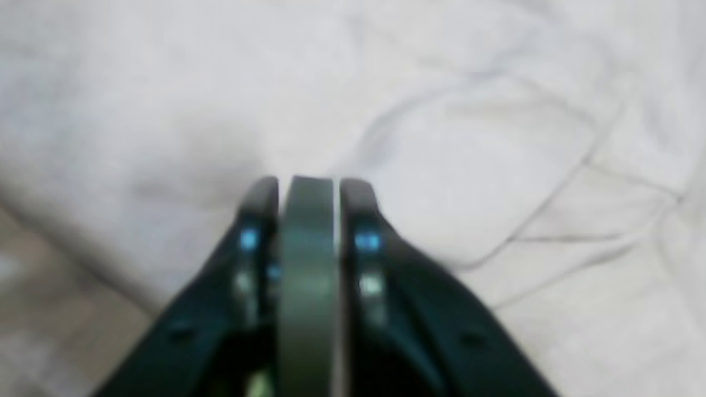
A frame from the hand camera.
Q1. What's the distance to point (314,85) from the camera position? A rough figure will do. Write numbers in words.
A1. Seventeen centimetres

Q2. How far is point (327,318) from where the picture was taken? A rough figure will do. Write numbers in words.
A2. Nine centimetres

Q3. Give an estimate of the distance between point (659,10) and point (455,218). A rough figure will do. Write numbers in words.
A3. Eight centimetres

